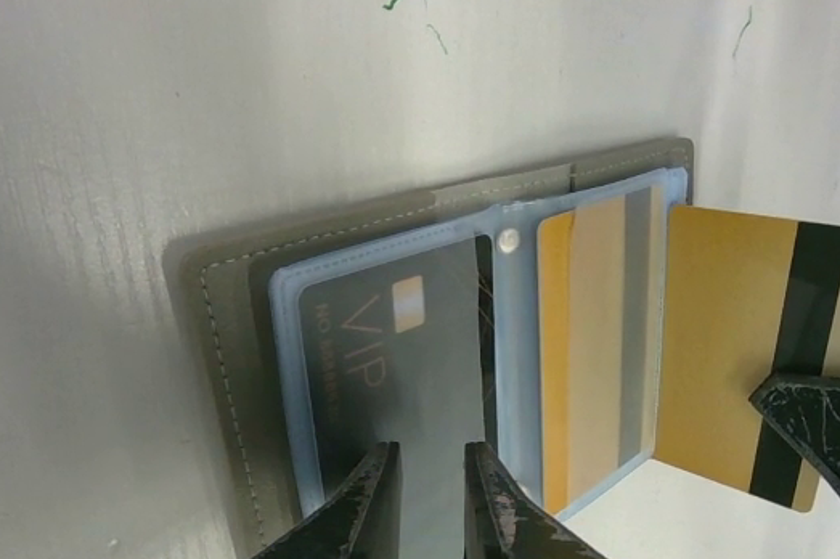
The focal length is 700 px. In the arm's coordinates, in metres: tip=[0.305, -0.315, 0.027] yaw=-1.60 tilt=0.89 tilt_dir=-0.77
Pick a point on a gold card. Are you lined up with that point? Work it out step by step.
Gold card: pixel (766, 278)
Spot straight below the gripper: (381, 433)
Gap right in the image ≈ 0.102 m
Gap up in the image ≈ 0.031 m
Image right, in the arm's axes = (cos(yaw), sin(yaw)) = (cos(-1.60), sin(-1.60)) = (-0.029, -1.000)
Image up, in the arm's axes = (-sin(yaw), cos(yaw)) = (1.000, -0.029)
Move = gap right * image right + gap up * image up = 0.102 * (-0.029, -1.000) + 0.031 * (1.000, -0.029) = (0.028, -0.103) m
Target = tip + move = (0.305, -0.315) + (0.028, -0.103) = (0.333, -0.418) m
Distance to move = sqrt(0.028^2 + (-0.103)^2) = 0.107 m
Lined up (within 0.02 m)? 0.107 >= 0.02, so no
